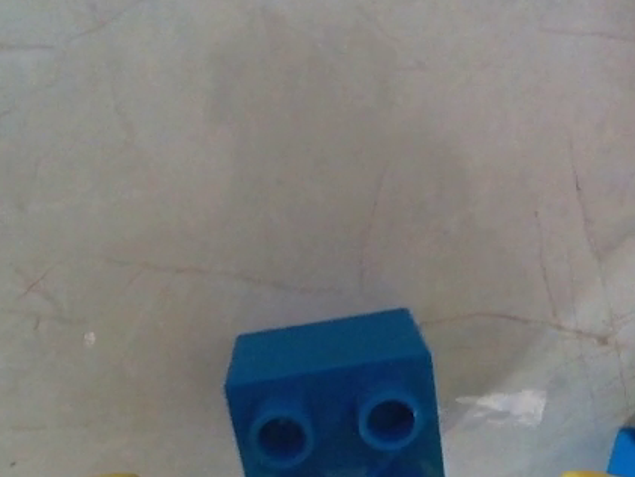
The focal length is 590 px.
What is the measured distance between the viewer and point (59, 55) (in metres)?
0.094

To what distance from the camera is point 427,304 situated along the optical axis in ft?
0.341

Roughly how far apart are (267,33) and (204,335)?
2.01 inches

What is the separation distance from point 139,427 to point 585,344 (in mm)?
84

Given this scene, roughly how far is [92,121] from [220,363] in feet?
0.149

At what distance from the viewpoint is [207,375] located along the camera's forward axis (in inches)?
4.17

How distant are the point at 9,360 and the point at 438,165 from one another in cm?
8.1

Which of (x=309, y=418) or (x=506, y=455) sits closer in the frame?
(x=309, y=418)

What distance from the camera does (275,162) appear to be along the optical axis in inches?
3.86

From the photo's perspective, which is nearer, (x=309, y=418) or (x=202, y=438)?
(x=309, y=418)

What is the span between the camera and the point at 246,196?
0.325ft

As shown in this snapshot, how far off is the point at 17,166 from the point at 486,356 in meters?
0.086

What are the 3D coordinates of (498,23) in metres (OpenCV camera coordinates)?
(0.028, -0.034, 0.094)

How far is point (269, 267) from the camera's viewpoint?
0.334 ft

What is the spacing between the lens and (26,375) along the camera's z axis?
105mm

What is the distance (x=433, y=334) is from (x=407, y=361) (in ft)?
0.067

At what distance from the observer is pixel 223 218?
100 mm

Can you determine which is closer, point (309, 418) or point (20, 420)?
point (309, 418)

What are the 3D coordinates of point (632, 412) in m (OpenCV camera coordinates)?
(0.061, 0.034, 0.110)

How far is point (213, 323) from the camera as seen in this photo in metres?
0.104

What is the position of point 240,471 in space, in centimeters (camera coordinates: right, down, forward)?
(-1.5, 4.4, 11.1)
